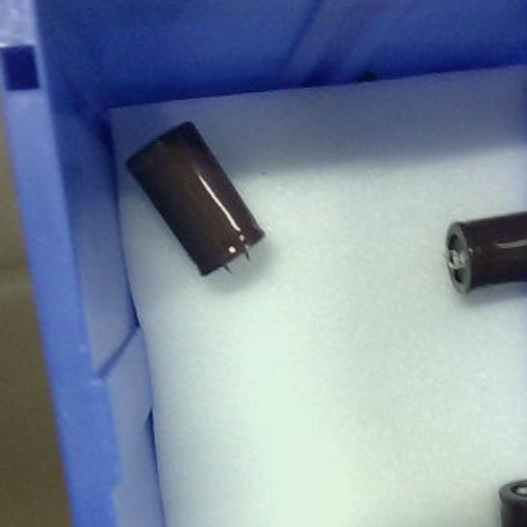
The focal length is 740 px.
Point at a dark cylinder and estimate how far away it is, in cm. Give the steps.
Position in the image: (177, 171)
Edge pixels: (155, 138), (235, 258)
Apparent span = √((235 - 155)² + (258 - 138)²) = 144 px
Physical span ≈ 5.3 cm
Distance = focal length × physical span / apparent span = 740 × 5.3 / 144 = 27.2 cm
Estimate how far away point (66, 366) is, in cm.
20.4
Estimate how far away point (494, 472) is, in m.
0.346
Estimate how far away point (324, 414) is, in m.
0.327
